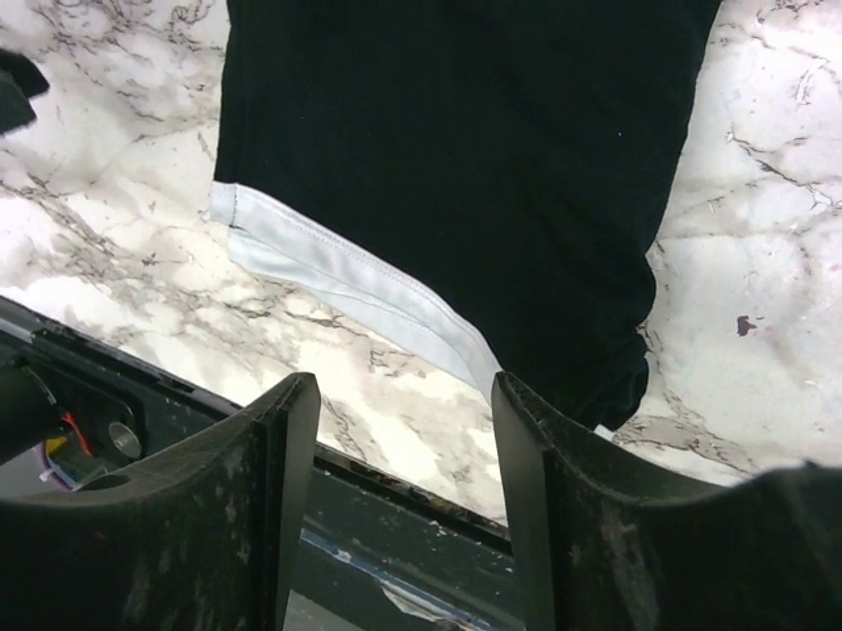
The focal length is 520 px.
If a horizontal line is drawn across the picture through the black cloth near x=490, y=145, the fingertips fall below it.
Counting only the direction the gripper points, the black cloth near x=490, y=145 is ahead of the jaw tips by 6.4cm.
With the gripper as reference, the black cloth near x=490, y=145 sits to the right.
